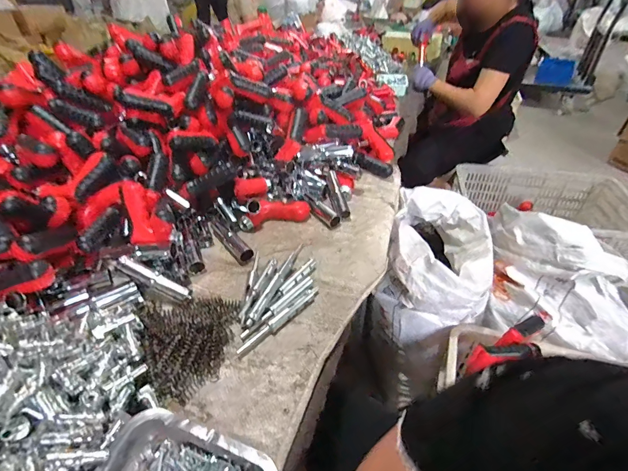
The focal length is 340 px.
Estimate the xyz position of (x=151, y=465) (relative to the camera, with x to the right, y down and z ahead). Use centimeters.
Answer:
(-17.4, 24.6, 36.9)

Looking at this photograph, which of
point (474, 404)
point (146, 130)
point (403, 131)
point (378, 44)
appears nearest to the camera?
point (474, 404)

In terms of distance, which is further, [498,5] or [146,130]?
[498,5]

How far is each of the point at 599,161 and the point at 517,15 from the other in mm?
1546

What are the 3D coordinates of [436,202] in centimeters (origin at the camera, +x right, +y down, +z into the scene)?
(36.9, -9.9, 103.3)

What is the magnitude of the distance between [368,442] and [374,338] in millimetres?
400

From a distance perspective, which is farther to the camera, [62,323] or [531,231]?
[531,231]

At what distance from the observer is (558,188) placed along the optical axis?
1484 mm

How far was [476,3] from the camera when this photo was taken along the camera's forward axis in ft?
4.039

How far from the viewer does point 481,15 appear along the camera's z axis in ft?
3.962

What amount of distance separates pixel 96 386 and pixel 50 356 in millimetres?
62

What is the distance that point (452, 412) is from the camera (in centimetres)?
30.1

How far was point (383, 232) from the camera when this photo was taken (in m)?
0.681

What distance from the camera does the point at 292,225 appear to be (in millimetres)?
700

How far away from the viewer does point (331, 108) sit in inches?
32.93

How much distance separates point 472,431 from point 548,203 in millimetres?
1584

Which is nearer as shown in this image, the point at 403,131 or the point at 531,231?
the point at 531,231

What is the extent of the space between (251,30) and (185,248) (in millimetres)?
1070

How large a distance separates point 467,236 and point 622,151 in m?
1.802

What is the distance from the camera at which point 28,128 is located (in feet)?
2.213

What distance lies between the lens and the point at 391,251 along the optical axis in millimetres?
826

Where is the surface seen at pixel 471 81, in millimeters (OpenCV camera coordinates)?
(625, -611, 1362)

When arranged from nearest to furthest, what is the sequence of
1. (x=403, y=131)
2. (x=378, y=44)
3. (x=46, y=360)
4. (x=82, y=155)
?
(x=46, y=360) → (x=82, y=155) → (x=403, y=131) → (x=378, y=44)
